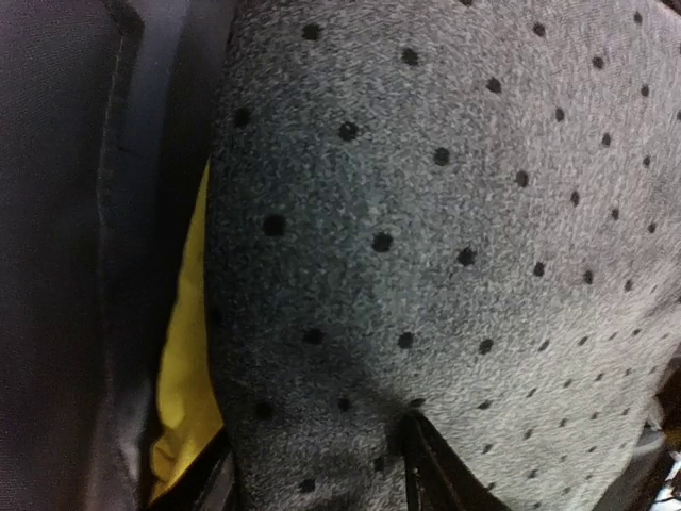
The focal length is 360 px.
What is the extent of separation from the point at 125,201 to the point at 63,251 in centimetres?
2.6

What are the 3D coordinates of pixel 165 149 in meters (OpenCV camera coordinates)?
(-0.051, -0.031, 0.102)

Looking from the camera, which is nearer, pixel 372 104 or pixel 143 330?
pixel 372 104

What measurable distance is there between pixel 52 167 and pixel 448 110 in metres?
0.089

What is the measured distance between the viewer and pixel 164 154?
102mm

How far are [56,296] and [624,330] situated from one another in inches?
6.60

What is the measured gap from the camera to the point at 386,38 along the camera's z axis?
2.47 inches

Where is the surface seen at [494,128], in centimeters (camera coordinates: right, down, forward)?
(3.5, -2.6, 7.0)

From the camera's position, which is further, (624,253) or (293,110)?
(624,253)

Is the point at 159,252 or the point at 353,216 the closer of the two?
the point at 353,216

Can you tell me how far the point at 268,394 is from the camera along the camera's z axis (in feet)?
0.233

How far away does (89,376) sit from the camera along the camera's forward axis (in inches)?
3.16

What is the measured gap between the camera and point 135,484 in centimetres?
9.5

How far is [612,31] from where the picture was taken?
0.070 m

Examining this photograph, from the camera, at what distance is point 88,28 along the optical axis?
0.216ft

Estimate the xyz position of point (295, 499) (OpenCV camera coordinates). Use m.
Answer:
(-0.009, 0.062, 0.075)

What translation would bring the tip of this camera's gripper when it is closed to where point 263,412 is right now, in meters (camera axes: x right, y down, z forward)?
(-0.014, -0.018, -0.022)

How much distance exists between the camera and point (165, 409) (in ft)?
0.339

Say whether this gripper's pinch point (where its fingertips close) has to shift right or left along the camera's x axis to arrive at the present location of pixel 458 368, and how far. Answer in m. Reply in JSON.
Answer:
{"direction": "right", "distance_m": 0.030}

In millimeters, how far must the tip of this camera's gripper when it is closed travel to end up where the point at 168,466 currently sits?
65

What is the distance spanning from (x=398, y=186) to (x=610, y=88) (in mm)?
73

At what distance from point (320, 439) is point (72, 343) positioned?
0.067 m

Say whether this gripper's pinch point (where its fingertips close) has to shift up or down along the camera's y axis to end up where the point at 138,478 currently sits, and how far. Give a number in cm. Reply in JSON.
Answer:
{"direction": "down", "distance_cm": 2.8}

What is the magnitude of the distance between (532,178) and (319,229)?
50 millimetres

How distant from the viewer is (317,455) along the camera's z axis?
0.075m
